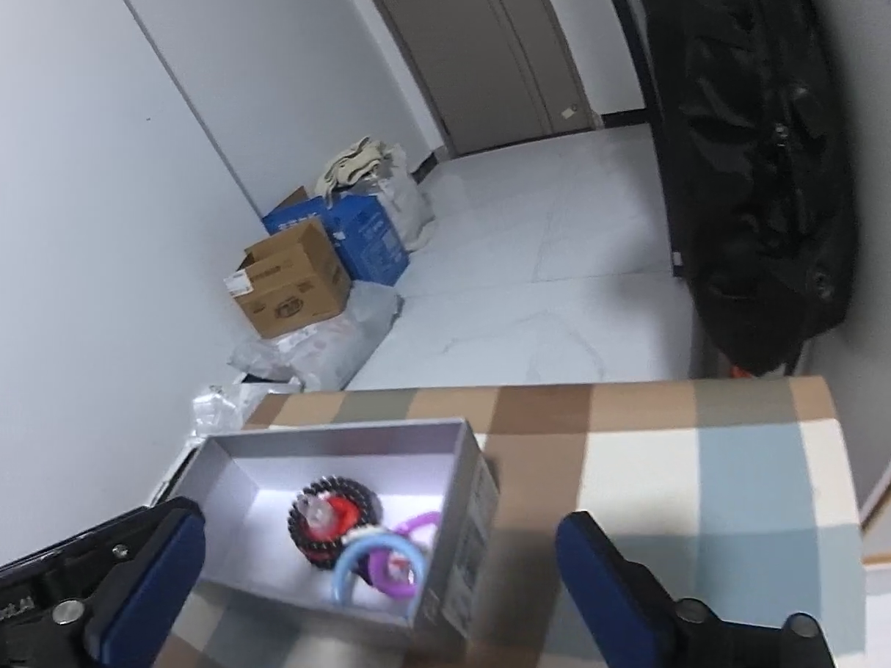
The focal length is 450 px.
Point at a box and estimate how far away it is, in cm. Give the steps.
Pixel: (290, 282)
Edge pixels: (241, 308), (337, 257)
Span in the image = √((337 - 241)² + (308 - 257)²) = 109 px
Real span ≈ 28.9 cm
Distance from the camera = focal length × real span / span in the image = 450 × 28.9 / 109 = 119.3 cm
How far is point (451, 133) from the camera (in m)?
2.208
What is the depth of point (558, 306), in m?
0.999
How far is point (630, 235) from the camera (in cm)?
107.3
